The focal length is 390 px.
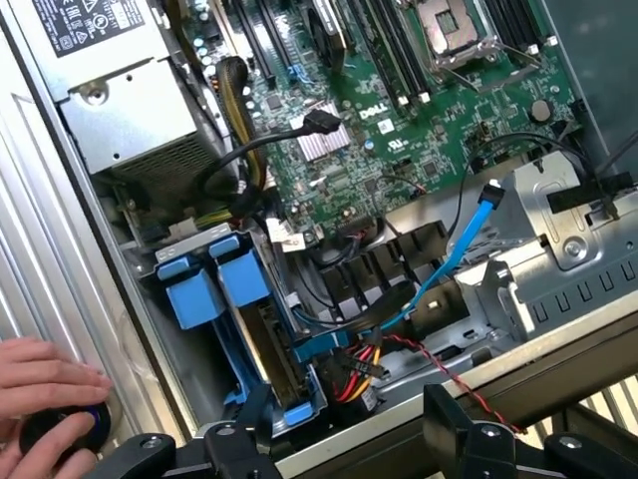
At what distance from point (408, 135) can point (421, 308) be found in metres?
0.17

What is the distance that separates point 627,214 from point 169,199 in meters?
0.35

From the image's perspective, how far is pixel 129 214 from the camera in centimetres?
23.6

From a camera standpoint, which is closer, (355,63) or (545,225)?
(545,225)

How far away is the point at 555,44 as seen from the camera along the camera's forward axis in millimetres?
366

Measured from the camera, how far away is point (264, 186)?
0.30 metres

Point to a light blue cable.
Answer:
[455, 254]

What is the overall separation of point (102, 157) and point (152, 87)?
0.05 meters

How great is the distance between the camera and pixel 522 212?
296 mm

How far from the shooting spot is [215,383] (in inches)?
10.03

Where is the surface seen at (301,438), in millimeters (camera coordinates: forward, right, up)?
(227, -10, -113)

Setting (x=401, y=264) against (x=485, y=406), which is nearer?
(x=485, y=406)

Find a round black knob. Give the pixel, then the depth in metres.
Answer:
(36,426), 0.320 metres

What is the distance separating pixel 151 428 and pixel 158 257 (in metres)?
0.24

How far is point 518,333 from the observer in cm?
24.5

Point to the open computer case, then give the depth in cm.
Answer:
(554,346), 22.1 cm

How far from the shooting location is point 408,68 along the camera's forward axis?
0.37 metres

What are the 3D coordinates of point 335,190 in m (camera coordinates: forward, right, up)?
(0.367, 0.016, 0.050)

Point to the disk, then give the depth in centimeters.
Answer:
[272,349], 23.0 centimeters

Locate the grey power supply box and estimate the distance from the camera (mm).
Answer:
[131, 110], 213 mm

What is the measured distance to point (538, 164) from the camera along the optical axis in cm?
29.3

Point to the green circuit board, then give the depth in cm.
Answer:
(400, 121), 37.3 cm

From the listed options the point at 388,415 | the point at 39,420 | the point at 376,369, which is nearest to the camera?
the point at 376,369
